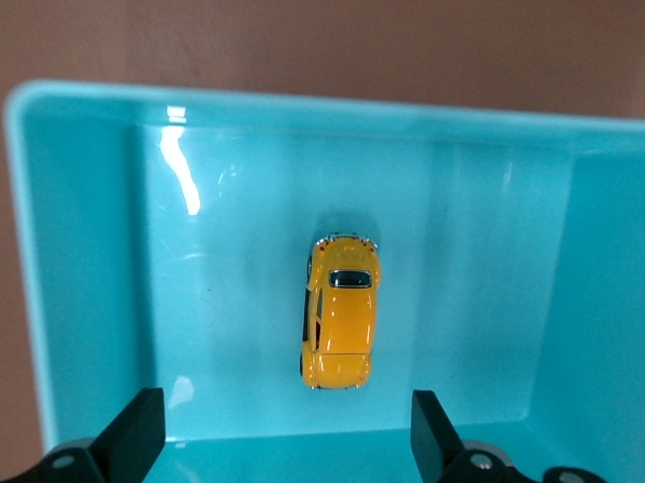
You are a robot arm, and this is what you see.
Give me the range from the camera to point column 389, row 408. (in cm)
31.6
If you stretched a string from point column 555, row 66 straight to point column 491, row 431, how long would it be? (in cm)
27.1
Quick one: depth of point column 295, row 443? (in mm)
303
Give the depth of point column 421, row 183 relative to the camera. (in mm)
277
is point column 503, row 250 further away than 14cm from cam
Yes.
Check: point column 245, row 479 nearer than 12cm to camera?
No.
